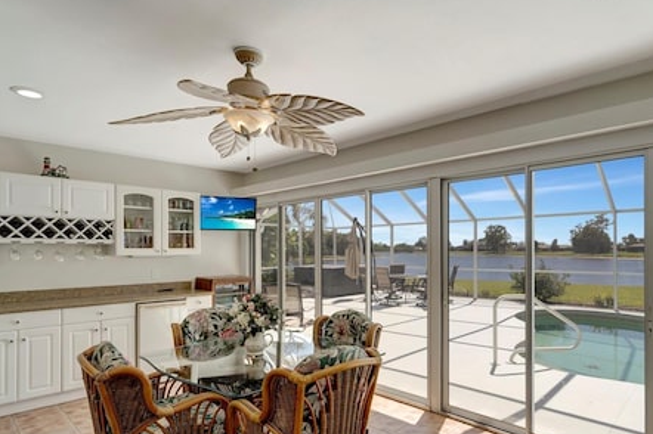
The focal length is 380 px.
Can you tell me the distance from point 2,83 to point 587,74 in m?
3.94

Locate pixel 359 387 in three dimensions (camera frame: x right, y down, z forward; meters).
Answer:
(0.18, 0.88, 1.90)

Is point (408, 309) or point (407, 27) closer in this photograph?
point (407, 27)

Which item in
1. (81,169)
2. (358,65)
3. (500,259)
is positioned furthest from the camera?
(81,169)

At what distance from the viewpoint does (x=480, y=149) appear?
3011 mm

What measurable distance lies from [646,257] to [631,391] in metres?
1.01

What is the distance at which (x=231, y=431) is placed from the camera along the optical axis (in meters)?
2.18

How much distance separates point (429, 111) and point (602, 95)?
1227mm

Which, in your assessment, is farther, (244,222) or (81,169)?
(244,222)

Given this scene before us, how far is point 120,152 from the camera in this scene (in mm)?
4904

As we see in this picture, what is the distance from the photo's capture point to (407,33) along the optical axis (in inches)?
81.9

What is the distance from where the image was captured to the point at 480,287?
130 inches

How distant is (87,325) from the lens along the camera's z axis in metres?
4.07

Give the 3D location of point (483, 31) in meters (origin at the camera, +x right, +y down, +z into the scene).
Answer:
(0.84, -0.97, 2.02)

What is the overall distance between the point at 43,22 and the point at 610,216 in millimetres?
3603

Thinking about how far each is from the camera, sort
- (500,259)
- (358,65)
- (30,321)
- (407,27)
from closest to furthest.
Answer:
(407,27) < (358,65) < (500,259) < (30,321)

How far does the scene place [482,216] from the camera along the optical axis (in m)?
3.31

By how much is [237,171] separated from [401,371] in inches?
146

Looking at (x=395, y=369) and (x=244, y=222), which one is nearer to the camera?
(x=395, y=369)

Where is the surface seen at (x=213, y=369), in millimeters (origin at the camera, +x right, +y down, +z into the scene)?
(-722, 1004, 2517)

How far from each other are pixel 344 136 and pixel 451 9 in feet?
7.02

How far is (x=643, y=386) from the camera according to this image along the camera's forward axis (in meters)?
2.31

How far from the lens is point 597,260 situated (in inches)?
102
